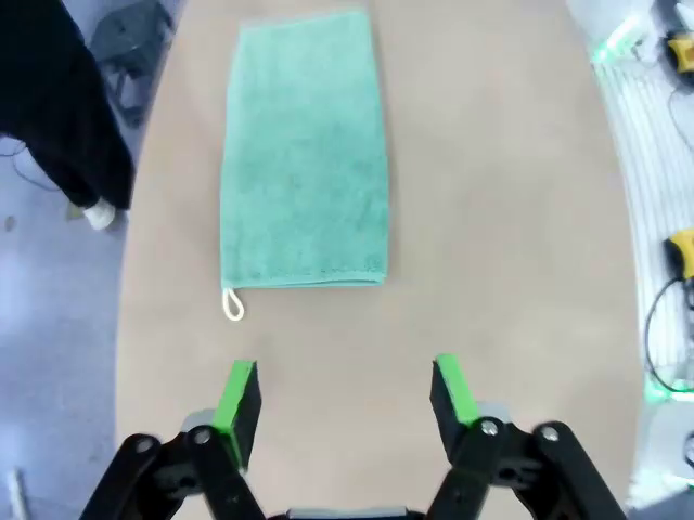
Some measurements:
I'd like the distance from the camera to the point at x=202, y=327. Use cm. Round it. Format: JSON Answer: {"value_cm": 38}
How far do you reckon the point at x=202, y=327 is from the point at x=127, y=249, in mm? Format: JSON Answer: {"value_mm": 129}
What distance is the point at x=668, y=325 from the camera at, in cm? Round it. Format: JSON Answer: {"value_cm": 51}
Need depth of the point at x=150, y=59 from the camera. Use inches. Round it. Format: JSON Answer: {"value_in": 42}
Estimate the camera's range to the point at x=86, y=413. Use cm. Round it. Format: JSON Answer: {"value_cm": 120}
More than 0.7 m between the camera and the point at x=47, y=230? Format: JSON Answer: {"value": true}
